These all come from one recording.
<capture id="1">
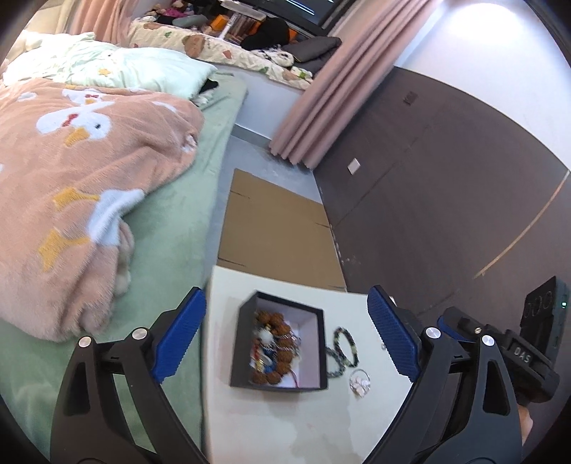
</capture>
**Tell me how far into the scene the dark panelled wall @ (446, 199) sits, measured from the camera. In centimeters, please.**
I'd say 75.8cm.

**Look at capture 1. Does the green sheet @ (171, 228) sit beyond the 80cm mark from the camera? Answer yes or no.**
no

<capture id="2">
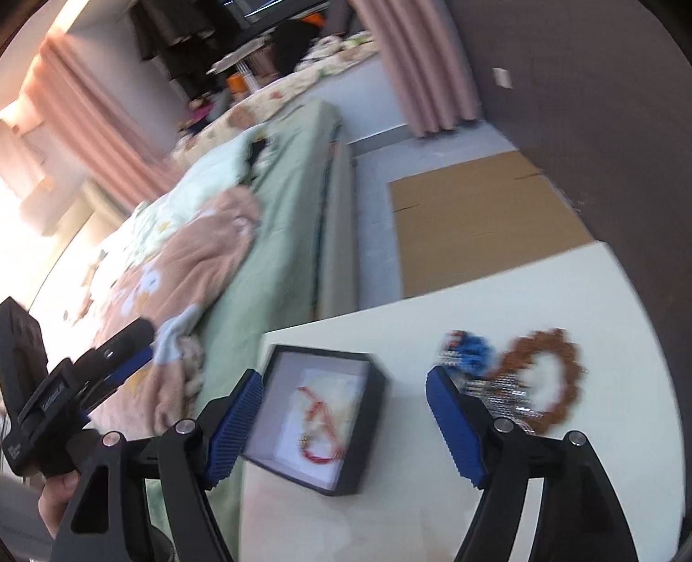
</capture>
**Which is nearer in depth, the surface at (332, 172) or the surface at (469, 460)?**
The surface at (469, 460) is closest.

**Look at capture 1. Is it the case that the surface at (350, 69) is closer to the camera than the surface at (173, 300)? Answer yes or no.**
no

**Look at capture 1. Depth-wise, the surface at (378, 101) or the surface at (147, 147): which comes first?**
Closer: the surface at (147, 147)

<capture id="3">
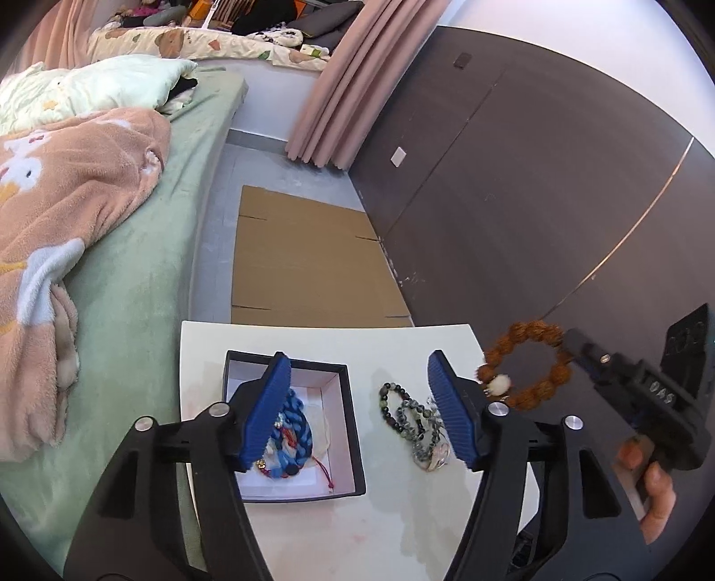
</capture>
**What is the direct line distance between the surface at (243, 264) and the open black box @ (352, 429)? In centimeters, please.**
It comes to 82.6cm.

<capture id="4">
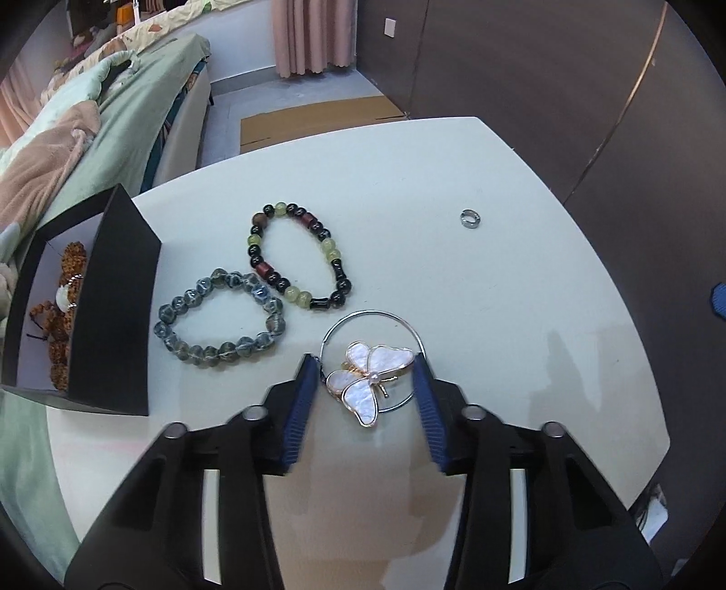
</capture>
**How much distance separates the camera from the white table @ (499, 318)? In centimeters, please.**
Roughly 14.2cm from the viewpoint.

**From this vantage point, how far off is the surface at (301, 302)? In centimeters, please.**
Estimated at 13.9cm.

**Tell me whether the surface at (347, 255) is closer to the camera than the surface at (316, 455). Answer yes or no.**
no

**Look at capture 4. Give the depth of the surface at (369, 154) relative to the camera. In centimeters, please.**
I'd say 19.8cm.

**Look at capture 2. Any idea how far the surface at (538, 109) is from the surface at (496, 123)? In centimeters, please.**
Just about 54.2cm.

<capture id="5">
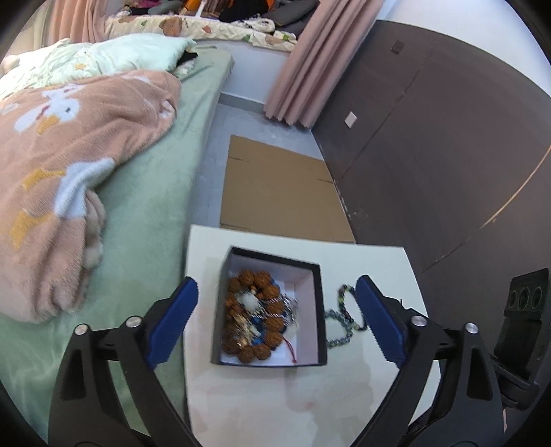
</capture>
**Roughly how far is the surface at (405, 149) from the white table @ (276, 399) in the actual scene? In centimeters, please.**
They're about 104.4cm apart.

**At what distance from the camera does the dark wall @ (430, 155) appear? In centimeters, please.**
The dark wall @ (430, 155) sits about 68.9cm away.

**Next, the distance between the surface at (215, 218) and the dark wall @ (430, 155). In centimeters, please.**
They're about 95.6cm apart.

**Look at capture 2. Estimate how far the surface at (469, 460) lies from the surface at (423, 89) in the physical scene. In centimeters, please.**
Around 156.6cm, point to point.

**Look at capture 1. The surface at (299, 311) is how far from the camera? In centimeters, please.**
It's 29.0cm away.

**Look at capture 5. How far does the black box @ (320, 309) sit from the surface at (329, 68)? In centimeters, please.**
I get 161.9cm.

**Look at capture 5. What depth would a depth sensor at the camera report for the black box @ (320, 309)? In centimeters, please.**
The camera is 21.3cm from the black box @ (320, 309).

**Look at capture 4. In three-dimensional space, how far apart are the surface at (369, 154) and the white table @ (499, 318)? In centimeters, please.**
Approximately 15.1cm.

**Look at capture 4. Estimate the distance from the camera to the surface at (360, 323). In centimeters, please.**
Its depth is about 13.9cm.

